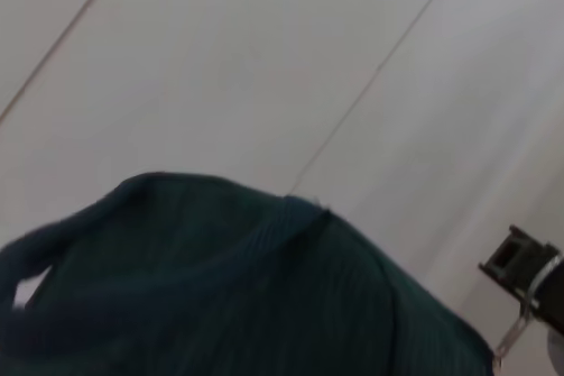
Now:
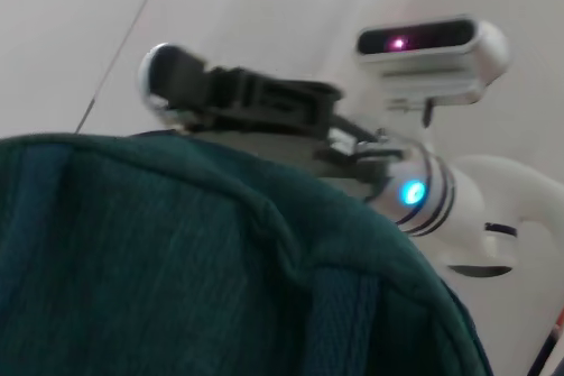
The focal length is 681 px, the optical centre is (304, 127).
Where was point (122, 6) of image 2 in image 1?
[311, 141]
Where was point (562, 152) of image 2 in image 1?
out of view
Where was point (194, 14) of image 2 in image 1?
[367, 150]
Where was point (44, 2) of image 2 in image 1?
[252, 135]
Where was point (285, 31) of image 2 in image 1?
[445, 170]
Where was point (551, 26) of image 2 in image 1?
out of view
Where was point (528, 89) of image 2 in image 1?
out of view
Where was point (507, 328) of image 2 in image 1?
out of view
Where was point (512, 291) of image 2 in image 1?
out of view
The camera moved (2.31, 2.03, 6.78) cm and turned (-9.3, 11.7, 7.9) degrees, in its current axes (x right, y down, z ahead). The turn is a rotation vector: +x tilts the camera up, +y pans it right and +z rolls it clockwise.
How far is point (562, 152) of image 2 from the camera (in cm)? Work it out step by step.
Same point in image 1: out of view, so can't triangulate
Depth ≈ 177.4 cm
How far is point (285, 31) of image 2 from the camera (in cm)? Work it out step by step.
Same point in image 1: (445, 170)
Lens distortion: small
With the camera's turn undone = (445, 170) rotated by (9.3, -11.7, -7.9) degrees = (301, 49)
Disparity in y = 49 - 31 = 18 px
Pixels from centre = 49 - 127 = -78 px
Depth = (focal length * move down - pixels from centre * move ahead) / disparity = (681 * 2.03 - (-78) * 6.78) / 18 = (1382.43 - (-528.84)) / 18 = 1911.27 / 18 = 106.2 cm
